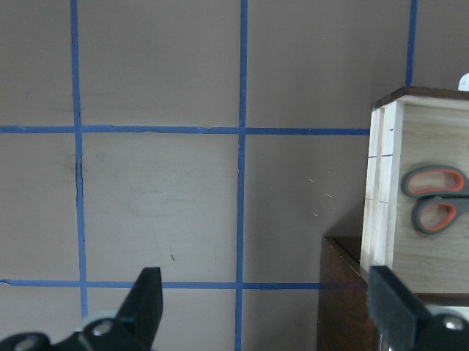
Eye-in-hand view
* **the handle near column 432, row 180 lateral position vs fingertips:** Right: 21.6 cm
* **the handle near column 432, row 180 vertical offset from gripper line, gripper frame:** Up: 2.7 cm
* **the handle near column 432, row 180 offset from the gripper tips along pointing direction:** 23.8 cm
